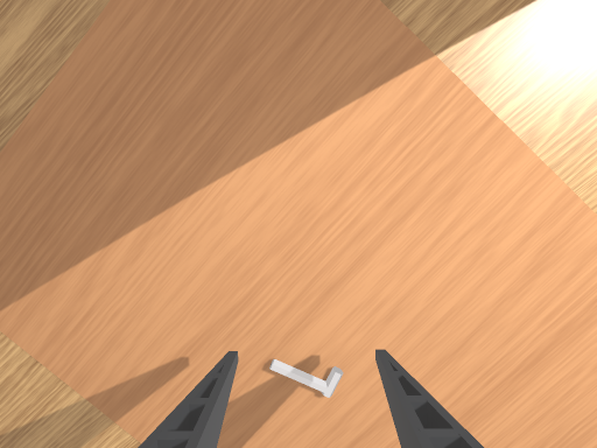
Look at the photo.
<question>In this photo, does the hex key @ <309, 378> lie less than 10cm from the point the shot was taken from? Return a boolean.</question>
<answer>False</answer>
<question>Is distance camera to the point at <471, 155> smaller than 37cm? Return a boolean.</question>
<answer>True</answer>
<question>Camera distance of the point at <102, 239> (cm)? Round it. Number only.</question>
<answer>21</answer>
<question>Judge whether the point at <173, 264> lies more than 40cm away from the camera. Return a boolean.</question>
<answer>False</answer>
